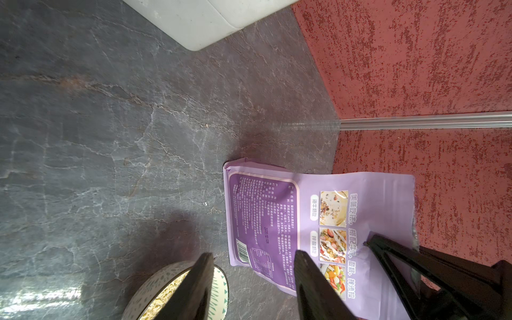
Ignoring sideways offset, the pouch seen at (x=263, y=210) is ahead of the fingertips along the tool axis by 11.8 cm.
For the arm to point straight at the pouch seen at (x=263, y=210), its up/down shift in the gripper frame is 7.4 cm down.
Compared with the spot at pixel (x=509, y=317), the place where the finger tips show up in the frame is higher.
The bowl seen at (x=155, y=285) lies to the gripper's left.
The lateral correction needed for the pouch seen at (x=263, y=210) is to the right.
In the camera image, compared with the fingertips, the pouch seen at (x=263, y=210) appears higher.
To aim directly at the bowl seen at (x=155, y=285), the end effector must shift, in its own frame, down.
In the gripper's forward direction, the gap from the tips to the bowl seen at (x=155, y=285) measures 3.4 cm.
